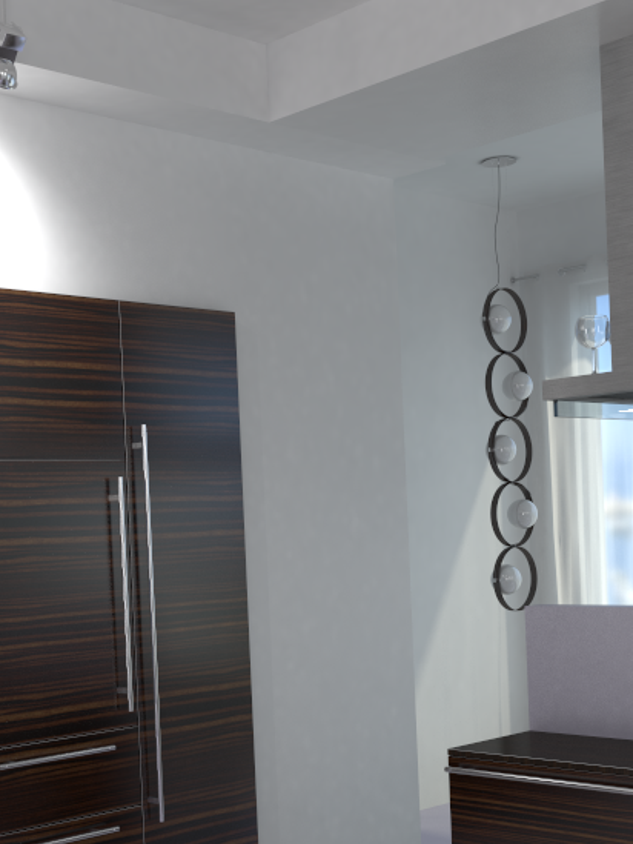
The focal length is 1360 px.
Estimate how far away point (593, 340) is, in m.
4.81
